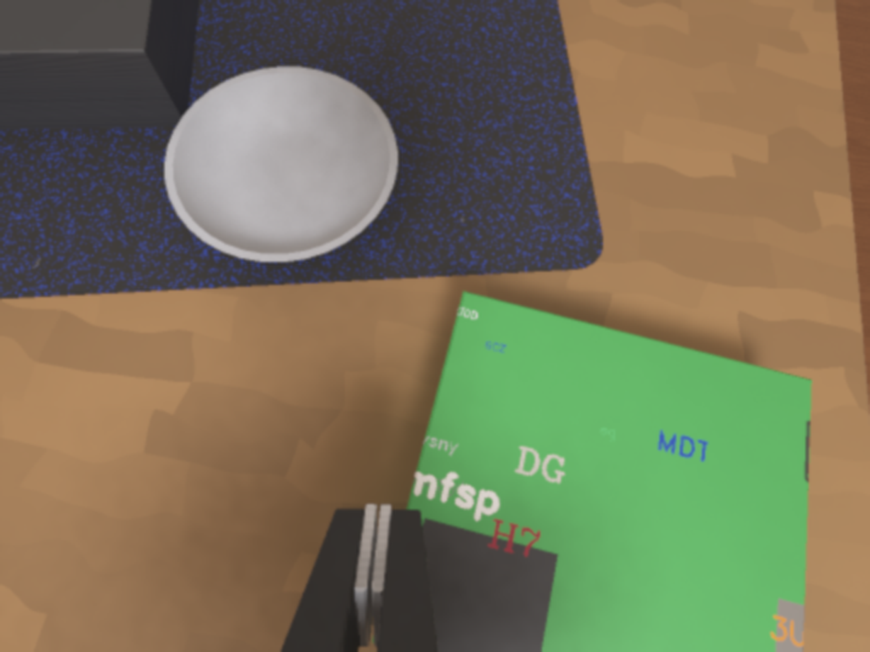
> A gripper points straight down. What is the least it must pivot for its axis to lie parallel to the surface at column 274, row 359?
90 degrees
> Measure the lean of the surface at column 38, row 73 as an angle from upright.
0 degrees
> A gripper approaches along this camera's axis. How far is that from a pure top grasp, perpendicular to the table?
19 degrees
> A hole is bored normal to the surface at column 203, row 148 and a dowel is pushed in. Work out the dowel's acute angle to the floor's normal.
47 degrees
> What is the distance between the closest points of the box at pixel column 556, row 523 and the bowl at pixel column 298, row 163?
46 mm
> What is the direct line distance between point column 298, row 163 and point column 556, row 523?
172 mm
